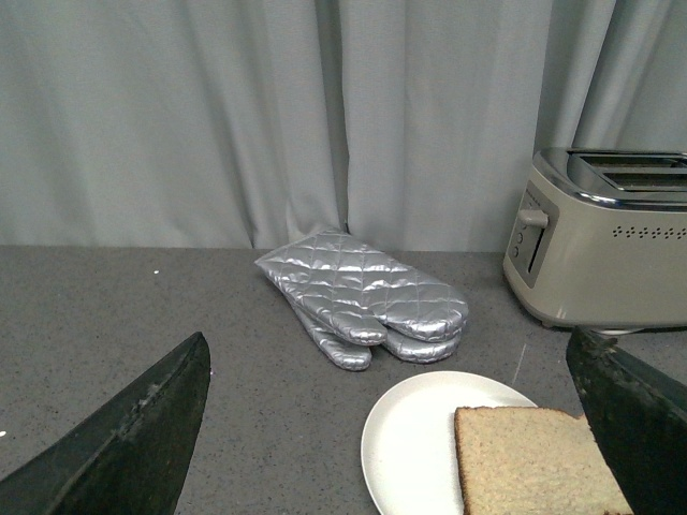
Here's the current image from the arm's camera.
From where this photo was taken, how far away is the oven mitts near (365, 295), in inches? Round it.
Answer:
It's about 21 in away.
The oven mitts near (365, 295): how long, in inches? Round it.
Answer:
It's about 11 in long.
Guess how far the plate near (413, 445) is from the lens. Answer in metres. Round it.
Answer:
Close to 0.40 m.
